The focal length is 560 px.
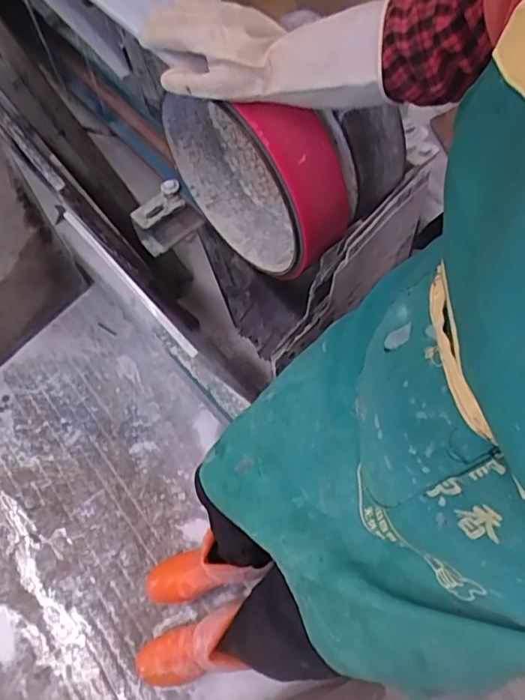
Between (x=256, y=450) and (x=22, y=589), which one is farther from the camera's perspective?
(x=22, y=589)

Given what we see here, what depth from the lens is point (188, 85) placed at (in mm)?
568

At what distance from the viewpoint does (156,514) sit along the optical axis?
1.147 m

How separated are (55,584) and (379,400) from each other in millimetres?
934

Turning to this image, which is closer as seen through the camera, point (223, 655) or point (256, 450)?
point (256, 450)

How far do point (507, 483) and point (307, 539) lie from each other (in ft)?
0.925

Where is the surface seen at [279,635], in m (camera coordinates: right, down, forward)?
(0.022, 0.374, 0.733)

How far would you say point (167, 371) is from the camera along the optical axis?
129.4cm

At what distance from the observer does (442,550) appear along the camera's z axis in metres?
0.398

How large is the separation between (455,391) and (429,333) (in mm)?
50

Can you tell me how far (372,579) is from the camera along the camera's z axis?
0.501 metres

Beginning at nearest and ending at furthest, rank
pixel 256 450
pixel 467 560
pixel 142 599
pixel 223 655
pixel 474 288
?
pixel 474 288 < pixel 467 560 < pixel 256 450 < pixel 223 655 < pixel 142 599

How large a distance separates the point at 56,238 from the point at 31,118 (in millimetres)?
291

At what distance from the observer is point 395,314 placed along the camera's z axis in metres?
0.425

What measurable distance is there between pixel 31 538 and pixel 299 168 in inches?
35.91

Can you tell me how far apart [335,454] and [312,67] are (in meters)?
0.350

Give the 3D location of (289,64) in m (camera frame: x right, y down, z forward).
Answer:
(0.025, -0.265, 0.522)

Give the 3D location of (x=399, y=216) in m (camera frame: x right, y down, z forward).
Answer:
(0.182, -0.178, 0.746)

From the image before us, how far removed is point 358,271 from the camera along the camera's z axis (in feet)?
2.479

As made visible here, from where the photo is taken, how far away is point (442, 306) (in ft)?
1.227

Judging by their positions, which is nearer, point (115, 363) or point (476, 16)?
point (476, 16)

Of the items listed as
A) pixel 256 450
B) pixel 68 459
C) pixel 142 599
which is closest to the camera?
pixel 256 450

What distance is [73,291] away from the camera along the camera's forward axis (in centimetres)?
134.2
